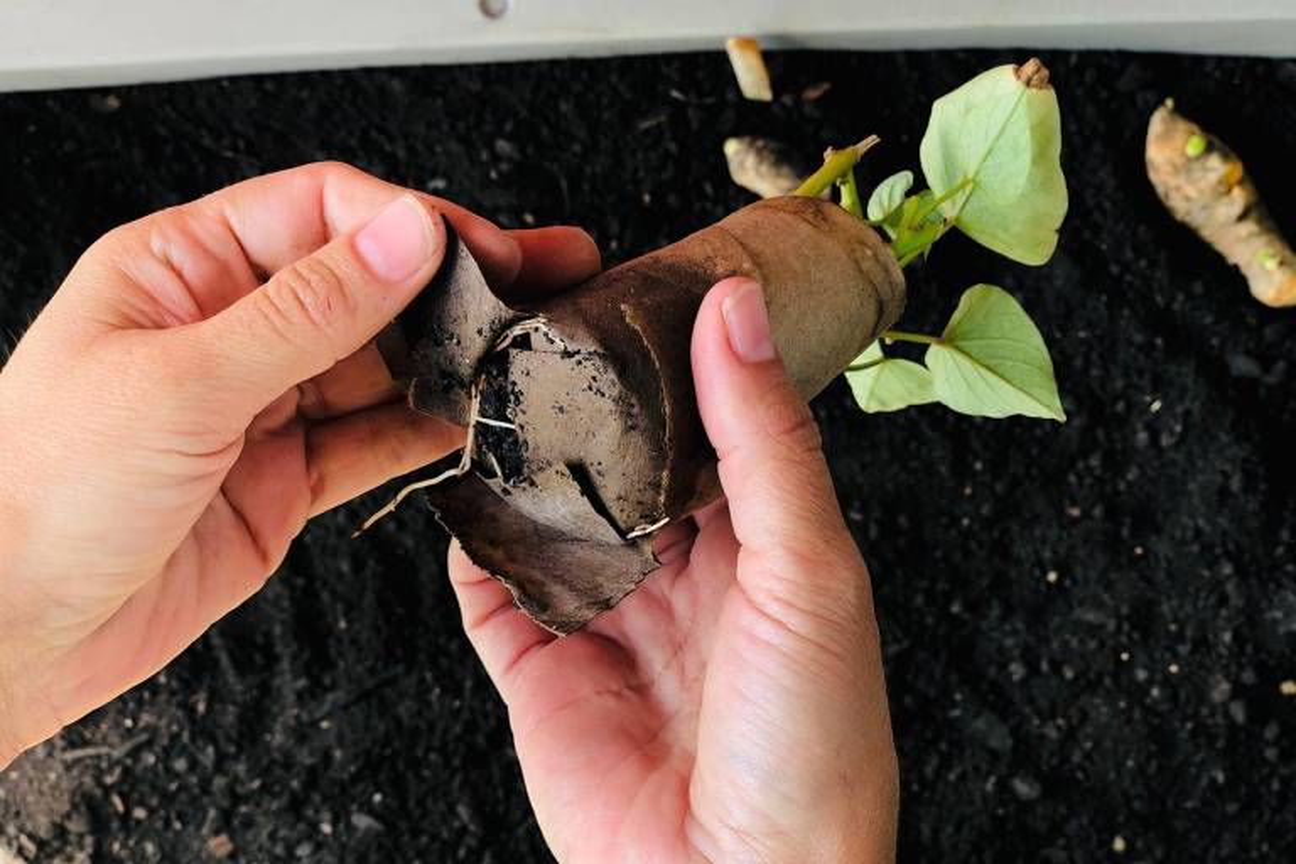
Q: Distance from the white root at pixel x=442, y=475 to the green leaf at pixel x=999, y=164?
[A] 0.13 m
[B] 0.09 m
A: A
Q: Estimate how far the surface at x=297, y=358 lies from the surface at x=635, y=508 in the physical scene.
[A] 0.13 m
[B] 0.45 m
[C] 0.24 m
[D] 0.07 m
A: D
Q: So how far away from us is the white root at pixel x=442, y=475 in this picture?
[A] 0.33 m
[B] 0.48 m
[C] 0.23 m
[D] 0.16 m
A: A
